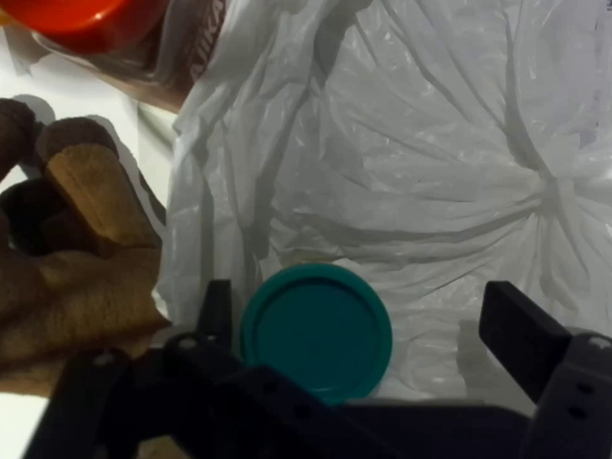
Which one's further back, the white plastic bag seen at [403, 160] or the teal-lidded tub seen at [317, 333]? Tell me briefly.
The white plastic bag, by depth.
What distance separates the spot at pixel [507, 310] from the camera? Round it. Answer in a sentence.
I'd estimate 0.15 metres.
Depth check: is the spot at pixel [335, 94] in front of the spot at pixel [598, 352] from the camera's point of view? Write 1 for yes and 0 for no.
0
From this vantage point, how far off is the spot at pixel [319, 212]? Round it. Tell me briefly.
0.21 metres from the camera.
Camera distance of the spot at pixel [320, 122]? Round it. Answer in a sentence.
The camera is 0.20 metres from the spot at pixel [320, 122].
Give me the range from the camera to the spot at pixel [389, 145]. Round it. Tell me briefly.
About 0.21 metres.
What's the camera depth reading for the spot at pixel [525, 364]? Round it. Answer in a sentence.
I'd estimate 0.14 metres.
